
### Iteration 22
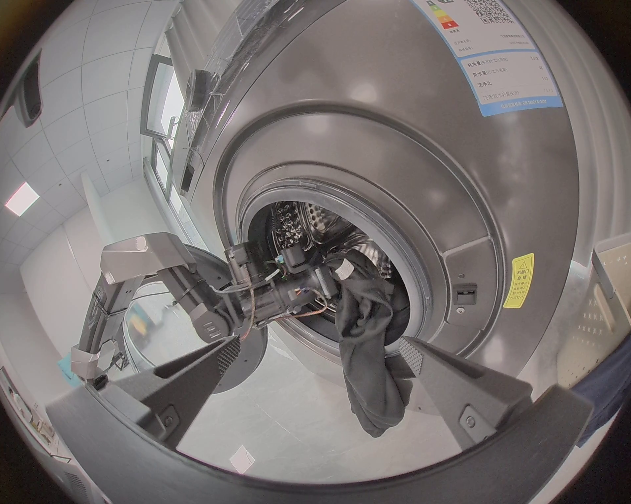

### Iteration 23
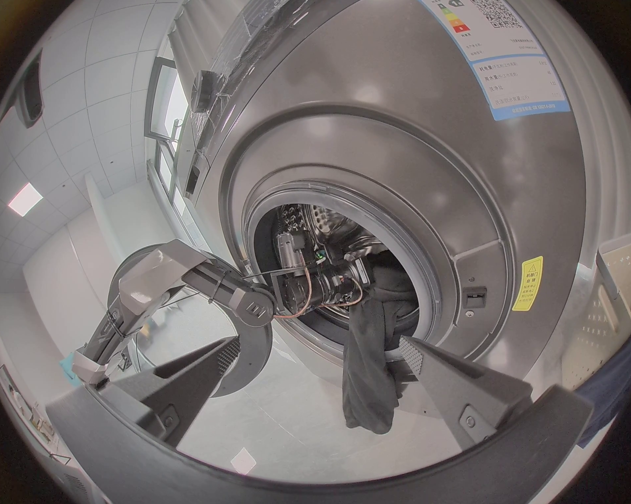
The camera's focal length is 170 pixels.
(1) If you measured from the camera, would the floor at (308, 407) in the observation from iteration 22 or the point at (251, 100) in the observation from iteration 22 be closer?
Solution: The point at (251, 100) in the observation from iteration 22

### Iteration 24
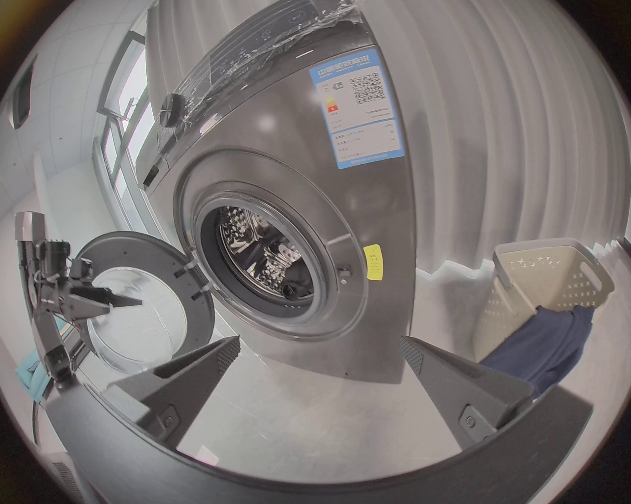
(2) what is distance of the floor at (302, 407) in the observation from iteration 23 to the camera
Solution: 18.8 in

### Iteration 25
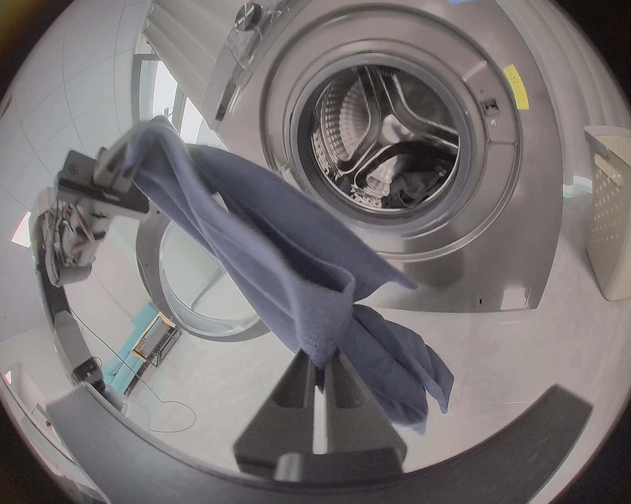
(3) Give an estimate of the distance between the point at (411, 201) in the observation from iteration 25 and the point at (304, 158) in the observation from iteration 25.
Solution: 9.8 in
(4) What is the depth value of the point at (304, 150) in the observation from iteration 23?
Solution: 5.6 in
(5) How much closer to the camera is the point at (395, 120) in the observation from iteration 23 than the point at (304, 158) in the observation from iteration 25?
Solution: 9.6 in
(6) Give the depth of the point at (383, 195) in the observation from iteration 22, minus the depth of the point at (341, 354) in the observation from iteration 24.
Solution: -10.0 in
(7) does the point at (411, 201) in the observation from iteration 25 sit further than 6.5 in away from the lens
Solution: Yep
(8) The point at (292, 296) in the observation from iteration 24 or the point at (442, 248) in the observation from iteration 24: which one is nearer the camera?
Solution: The point at (292, 296) in the observation from iteration 24
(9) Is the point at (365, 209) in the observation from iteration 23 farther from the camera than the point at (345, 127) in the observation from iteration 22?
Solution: Yep
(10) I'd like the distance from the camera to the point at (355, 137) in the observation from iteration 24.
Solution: 5.6 in
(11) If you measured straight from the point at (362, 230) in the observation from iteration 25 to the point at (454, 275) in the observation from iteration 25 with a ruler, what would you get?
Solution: 8.9 in
